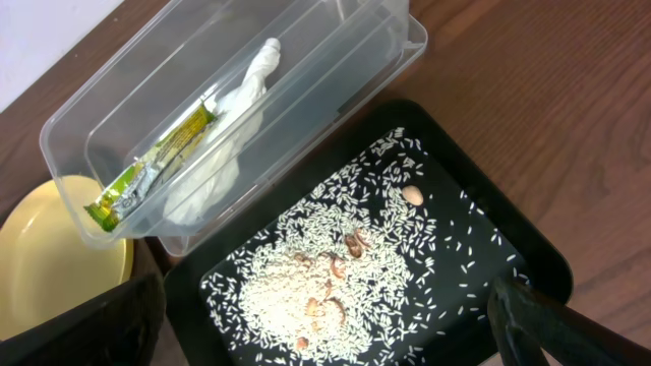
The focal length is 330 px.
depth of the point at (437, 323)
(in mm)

255 millimeters, roughly.

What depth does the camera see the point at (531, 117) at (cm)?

That's 27 centimeters.

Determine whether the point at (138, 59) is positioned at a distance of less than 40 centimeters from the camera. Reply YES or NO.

YES

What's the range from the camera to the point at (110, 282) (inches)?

About 13 inches.

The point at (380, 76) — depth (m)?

Approximately 0.31 meters.

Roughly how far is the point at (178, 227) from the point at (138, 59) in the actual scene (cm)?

They're about 15 centimeters apart.

